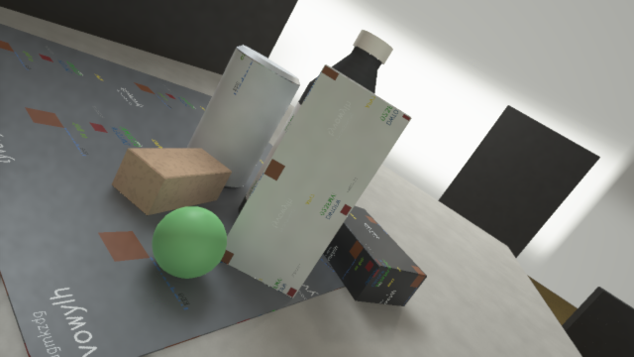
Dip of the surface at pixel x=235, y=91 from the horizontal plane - 90°
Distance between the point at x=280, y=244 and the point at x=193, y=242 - 6.4 cm
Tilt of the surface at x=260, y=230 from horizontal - 90°
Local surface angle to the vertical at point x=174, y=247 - 14°
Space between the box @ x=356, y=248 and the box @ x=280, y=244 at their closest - 3.8 cm
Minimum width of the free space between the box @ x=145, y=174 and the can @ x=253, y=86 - 1.1 cm
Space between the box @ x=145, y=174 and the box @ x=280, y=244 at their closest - 3.2 cm
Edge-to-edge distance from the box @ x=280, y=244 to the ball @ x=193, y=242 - 1.2 cm
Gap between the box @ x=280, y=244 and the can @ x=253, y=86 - 6.0 cm
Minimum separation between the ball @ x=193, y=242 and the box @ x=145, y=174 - 3.0 cm
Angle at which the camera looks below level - 15°
